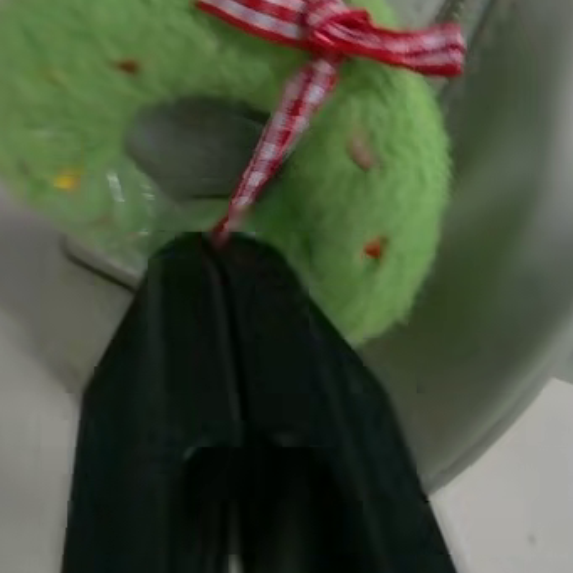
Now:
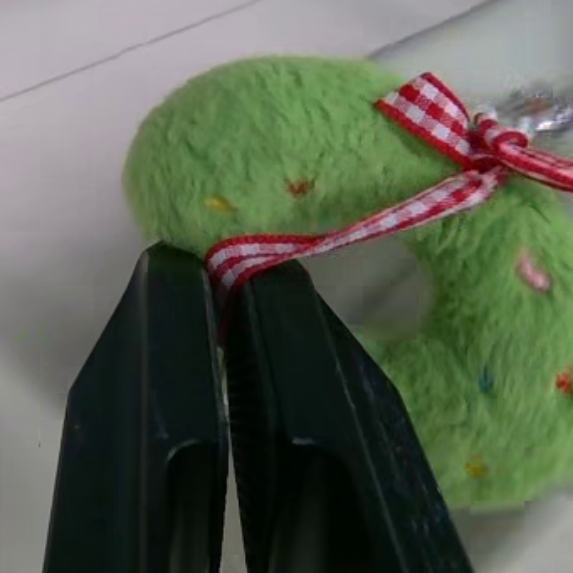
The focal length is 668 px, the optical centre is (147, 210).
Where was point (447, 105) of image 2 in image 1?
moved
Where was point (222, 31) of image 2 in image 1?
out of view
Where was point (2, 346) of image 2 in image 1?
out of view
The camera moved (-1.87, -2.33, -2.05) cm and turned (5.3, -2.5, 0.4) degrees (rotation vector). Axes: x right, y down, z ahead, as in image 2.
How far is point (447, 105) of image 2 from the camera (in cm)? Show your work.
Same point in image 1: it moved, so can't triangulate
Depth ≈ 9.4 cm
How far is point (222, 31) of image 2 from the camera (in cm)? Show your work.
Same point in image 1: out of view, so can't triangulate
Depth ≈ 42.7 cm
